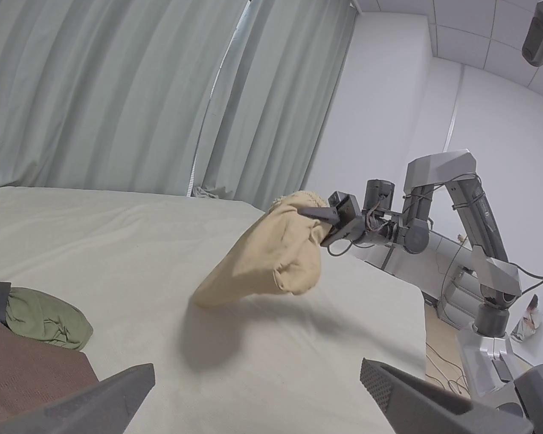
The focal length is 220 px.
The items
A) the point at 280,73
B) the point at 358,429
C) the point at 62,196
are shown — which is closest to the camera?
the point at 358,429

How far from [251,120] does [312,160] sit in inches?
38.66

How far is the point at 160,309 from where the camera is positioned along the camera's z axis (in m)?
0.342

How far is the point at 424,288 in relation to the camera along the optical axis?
227.3 centimetres

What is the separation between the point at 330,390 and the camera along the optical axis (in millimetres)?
286

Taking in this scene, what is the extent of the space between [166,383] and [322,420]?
8.79 inches

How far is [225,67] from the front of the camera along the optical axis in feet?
4.236

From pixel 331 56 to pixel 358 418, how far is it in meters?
2.650

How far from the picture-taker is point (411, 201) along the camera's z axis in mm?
422

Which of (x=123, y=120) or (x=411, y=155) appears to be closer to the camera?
(x=123, y=120)

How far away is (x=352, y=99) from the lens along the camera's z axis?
7.163 feet

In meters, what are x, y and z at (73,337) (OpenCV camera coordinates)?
(-0.260, 0.147, 0.193)

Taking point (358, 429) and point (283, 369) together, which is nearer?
point (358, 429)

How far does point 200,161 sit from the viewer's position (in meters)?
1.446

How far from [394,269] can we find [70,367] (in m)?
2.915

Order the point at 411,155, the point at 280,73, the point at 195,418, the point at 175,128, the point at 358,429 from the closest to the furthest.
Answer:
the point at 195,418 < the point at 358,429 < the point at 175,128 < the point at 280,73 < the point at 411,155

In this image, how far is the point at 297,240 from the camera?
0.300 m

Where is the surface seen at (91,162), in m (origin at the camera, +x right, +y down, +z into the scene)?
(-0.894, -0.315, 0.915)

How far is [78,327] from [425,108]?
3.413 meters

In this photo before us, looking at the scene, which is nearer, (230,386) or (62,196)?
(230,386)

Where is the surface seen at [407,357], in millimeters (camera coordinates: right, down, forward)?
(351, 333, 432)

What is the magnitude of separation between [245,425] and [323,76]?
2.541 meters

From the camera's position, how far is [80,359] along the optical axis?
0.580 ft
